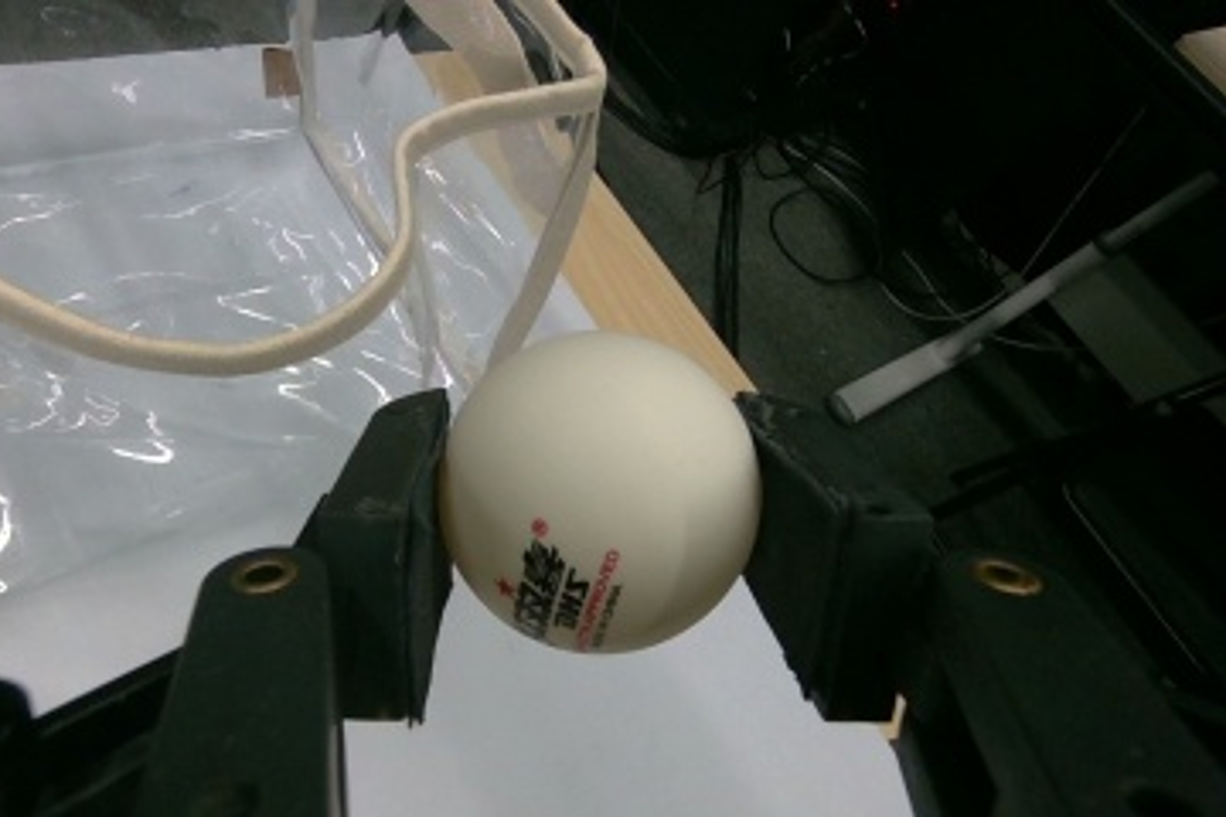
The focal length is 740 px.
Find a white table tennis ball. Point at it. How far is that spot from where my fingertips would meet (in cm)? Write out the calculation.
Where the fingertips would meet: pixel (588, 450), depth ≈ 11.2 cm
White table tennis ball: pixel (597, 468), depth ≈ 7.7 cm
Ahead = object depth − fingertip depth = 7.7 − 11.2 = -3.5 cm
Right of the fingertips ≈ -0.2 cm
Down from the fingertips ≈ 0.0 cm
Total distance = √(ahead² + right² + down²) = √((-3.5)² + (-0.2)² + 0.0²) = 3.5 cm
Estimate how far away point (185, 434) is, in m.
0.320
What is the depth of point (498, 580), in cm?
8.2
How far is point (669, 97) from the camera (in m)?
1.585
